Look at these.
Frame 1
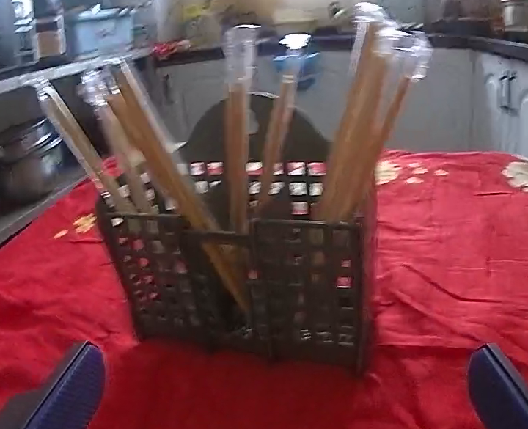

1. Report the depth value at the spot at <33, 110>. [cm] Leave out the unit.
156.7
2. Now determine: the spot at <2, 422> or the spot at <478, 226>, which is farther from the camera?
spot at <478, 226>
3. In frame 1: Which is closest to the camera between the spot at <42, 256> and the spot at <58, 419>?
spot at <58, 419>
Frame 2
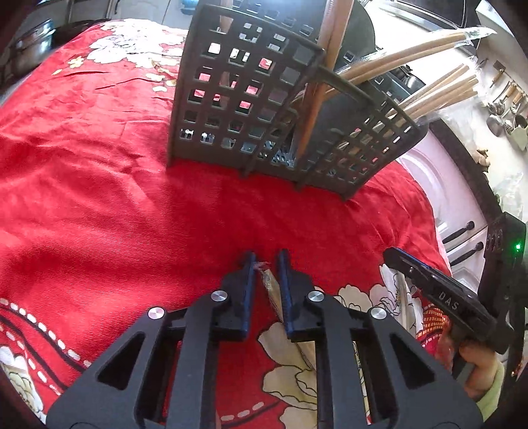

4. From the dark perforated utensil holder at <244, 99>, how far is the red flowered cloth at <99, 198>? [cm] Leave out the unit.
10.1
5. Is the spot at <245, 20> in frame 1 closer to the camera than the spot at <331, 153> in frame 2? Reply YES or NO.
NO
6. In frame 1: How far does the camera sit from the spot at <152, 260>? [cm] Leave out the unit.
29.4
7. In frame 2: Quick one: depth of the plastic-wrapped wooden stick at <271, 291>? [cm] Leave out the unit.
10.8
